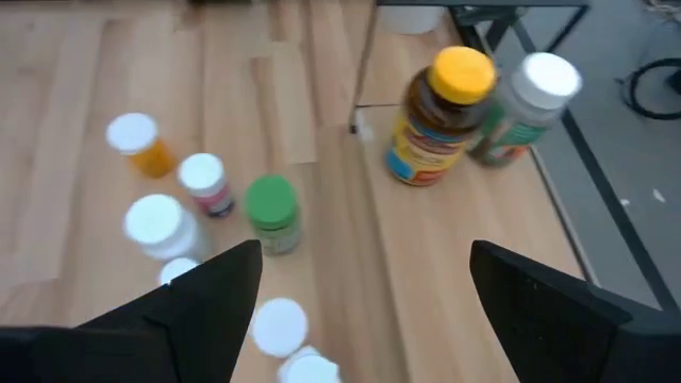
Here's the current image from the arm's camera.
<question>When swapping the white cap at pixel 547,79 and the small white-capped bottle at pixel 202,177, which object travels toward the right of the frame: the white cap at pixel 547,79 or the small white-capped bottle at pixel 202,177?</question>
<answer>the small white-capped bottle</answer>
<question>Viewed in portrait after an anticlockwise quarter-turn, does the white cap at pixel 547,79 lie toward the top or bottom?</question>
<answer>top</answer>
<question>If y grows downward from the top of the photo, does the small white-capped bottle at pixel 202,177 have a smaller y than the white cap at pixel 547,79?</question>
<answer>no</answer>
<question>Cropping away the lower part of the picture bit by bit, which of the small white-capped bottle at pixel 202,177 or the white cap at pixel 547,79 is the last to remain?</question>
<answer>the white cap</answer>
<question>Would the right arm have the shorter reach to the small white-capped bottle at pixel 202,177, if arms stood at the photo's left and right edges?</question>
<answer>no</answer>
